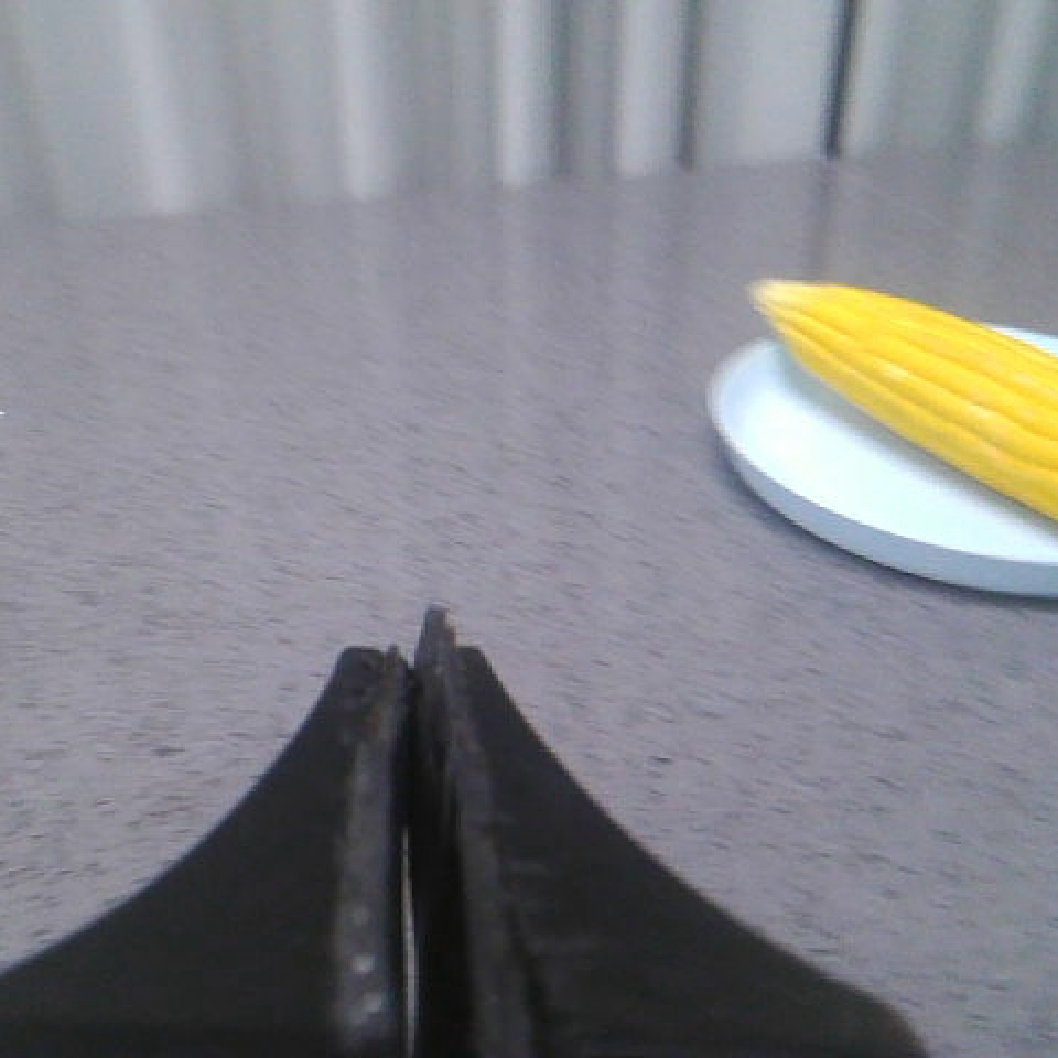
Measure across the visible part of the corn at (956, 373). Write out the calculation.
Real size ≈ 4.7 cm
Edges: (920, 445), (980, 327)
Apparent size = √((980 − 920)² + (445 − 327)²) = 132 px
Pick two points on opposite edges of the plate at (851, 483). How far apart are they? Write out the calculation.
Real size ≈ 14.5 cm
Edges: (710, 386), (1056, 596)
Apparent size = √((1056 − 710)² + (596 − 386)²) = 405 px
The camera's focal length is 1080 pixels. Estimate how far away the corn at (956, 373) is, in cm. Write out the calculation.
Depth = focal length × real size / apparent size = 1080 × 4.7 / 132 = 38.5 cm
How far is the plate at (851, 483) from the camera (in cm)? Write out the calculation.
Depth = focal length × real size / apparent size = 1080 × 14.5 / 405 = 38.7 cm
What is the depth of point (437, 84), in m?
0.734
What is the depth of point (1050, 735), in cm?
29.3
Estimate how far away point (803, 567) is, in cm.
36.3
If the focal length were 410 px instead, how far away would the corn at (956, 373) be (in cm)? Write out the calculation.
Depth = focal length × real size / apparent size = 410 × 4.7 / 132 = 14.6 cm
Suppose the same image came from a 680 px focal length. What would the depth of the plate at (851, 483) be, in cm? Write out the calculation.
Depth = focal length × real size / apparent size = 680 × 14.5 / 405 = 24.3 cm
